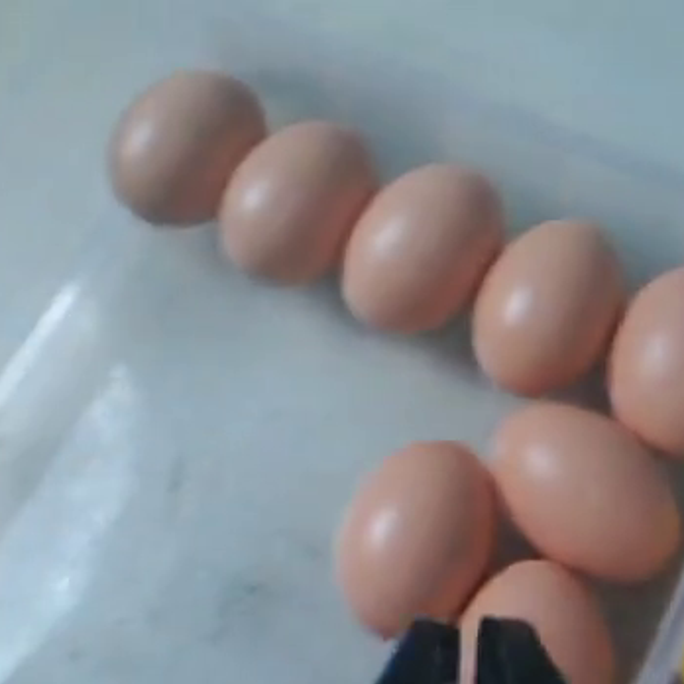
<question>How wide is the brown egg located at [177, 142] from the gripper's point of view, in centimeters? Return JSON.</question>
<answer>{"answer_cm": 3.9}</answer>
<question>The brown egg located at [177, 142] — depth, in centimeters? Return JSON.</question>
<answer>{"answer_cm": 29.6}</answer>
